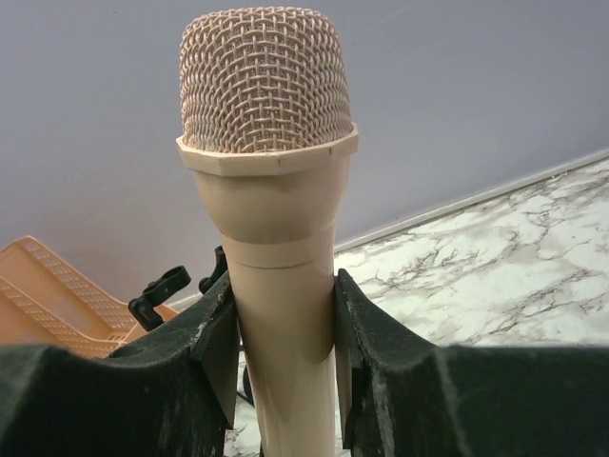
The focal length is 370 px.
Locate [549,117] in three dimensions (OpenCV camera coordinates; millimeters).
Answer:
(354, -166, 539)

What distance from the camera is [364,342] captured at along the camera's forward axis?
0.256 feet

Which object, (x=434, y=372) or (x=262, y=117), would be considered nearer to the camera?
(x=434, y=372)

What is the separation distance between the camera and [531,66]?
0.50m

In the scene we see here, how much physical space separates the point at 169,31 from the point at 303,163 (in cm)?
52.4

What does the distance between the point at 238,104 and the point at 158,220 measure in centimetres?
66.2

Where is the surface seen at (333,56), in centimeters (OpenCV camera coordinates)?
(0.6, -4.3, 9.2)

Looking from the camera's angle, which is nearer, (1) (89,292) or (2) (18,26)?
(2) (18,26)

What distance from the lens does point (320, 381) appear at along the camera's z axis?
0.13 m

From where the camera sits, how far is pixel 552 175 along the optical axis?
0.52 metres

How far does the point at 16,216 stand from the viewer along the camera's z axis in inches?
28.02

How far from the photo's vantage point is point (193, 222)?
0.69m

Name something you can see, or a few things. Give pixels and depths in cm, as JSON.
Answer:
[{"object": "pink microphone", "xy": [284, 238], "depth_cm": 9.8}]

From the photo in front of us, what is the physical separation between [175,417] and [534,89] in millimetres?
614

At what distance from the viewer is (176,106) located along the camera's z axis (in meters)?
0.56

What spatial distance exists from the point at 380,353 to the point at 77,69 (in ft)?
2.11

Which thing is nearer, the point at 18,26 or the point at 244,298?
the point at 244,298

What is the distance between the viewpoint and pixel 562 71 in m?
0.50
